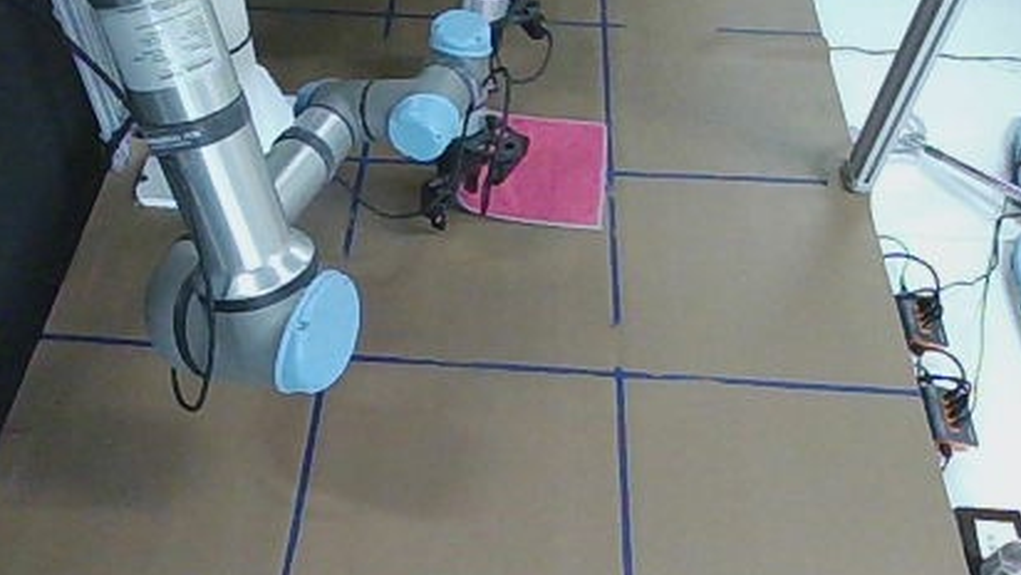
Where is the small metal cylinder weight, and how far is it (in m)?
(1019, 568), 1.089 m
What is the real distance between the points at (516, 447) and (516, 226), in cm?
39.5
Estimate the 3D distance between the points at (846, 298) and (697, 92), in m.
0.49
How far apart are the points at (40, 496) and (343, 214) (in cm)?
59.8
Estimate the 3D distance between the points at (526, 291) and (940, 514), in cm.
60.7
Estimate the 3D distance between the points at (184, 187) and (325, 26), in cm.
107.2
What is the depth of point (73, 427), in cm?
118.5
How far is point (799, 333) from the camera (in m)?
1.27
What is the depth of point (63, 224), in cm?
152.3
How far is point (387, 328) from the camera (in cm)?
127.6
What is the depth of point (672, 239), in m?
1.38
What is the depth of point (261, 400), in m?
1.21
